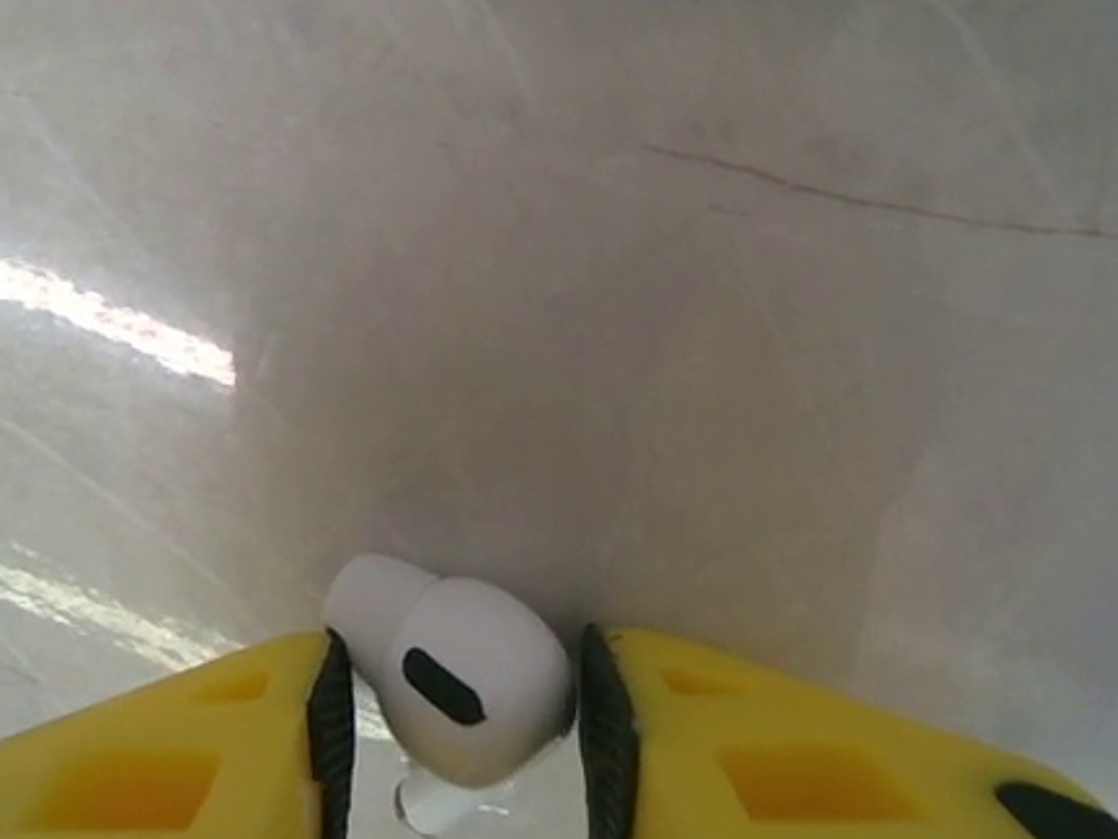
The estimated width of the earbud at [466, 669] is 16 mm.
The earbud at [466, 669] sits 85 mm from the camera.
